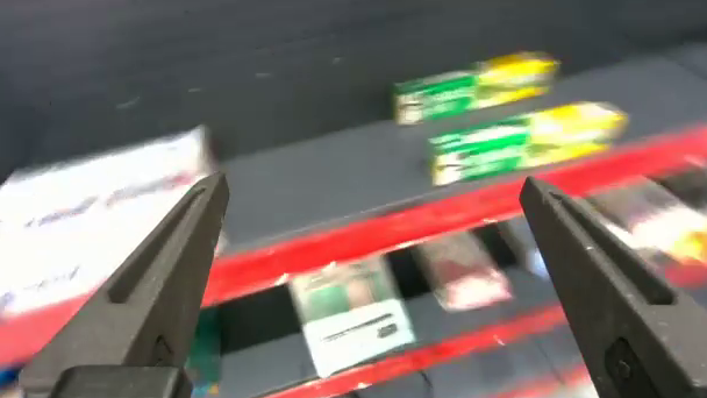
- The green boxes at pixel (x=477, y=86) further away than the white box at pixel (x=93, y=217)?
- Yes.
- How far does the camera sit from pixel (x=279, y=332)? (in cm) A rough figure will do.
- 67 cm.
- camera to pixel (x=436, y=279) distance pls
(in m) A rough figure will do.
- 0.72 m.
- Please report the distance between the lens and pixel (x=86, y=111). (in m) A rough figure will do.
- 0.49 m.
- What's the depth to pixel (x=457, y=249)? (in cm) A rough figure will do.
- 73 cm.
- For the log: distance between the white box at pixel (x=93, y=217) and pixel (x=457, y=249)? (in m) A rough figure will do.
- 0.60 m.
